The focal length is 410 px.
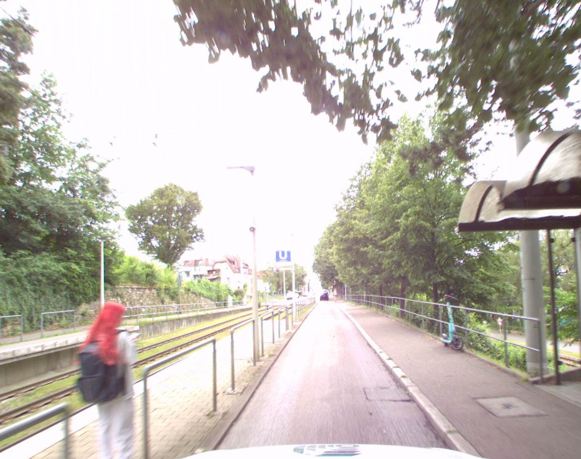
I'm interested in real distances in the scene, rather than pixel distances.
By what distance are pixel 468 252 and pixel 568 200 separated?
41.2 feet

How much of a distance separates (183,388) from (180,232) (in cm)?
4151

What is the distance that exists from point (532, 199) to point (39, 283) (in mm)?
20021

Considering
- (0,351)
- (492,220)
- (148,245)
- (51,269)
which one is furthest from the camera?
(148,245)

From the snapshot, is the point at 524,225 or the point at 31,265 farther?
the point at 31,265

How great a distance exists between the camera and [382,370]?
756 centimetres

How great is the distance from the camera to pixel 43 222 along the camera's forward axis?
22.0m

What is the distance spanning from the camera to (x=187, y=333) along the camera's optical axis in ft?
80.7

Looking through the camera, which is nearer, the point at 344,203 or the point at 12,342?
the point at 12,342

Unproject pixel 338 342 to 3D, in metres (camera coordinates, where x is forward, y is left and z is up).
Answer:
(11.58, -1.43, -3.27)

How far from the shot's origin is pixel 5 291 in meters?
16.8

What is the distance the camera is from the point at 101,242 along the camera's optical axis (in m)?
24.2

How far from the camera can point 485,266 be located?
12887 mm

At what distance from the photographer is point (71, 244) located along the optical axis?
21.6 metres

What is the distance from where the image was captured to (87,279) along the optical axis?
73.1ft

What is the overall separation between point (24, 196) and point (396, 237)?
55.9ft

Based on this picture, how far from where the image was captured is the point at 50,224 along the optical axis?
2213 centimetres

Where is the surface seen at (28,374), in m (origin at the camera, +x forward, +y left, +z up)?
(13.40, 8.42, -4.68)

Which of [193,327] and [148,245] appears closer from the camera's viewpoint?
[193,327]

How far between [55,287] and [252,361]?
50.0 ft

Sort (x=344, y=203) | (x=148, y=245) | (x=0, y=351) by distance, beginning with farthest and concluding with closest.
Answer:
(x=148, y=245) > (x=344, y=203) > (x=0, y=351)

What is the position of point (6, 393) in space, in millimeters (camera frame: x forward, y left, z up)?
(10608, 7267, -4201)

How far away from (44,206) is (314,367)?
17.3 meters
